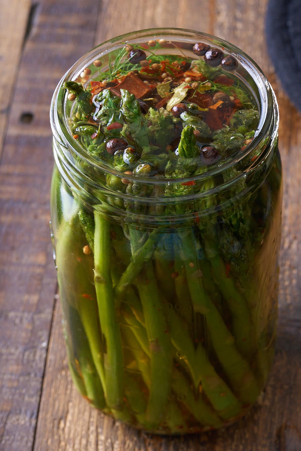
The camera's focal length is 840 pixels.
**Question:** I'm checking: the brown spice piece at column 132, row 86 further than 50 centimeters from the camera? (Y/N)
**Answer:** N

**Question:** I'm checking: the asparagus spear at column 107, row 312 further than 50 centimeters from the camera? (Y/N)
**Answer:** N

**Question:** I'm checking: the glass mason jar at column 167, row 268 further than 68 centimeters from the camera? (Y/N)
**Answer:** N

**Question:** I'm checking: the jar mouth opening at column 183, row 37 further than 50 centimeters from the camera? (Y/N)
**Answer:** N

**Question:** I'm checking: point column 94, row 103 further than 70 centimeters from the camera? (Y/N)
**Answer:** N

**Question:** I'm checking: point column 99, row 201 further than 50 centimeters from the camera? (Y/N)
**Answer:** N

